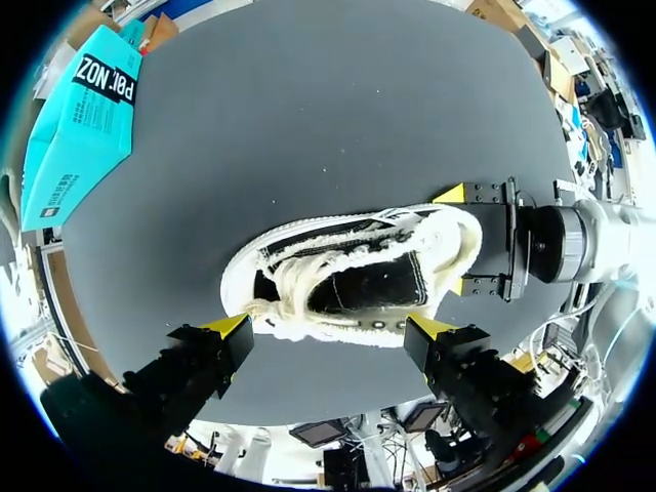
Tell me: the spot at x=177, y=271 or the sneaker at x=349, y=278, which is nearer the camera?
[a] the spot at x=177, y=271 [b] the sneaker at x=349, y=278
[b]
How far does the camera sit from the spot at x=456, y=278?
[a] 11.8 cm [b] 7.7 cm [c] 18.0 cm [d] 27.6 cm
[c]
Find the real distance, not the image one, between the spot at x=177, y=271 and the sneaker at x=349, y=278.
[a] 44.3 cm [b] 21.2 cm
[b]
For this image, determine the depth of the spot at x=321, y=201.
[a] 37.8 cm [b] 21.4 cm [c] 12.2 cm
[b]
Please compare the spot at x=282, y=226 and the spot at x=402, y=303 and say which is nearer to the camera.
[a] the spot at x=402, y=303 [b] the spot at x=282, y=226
[a]
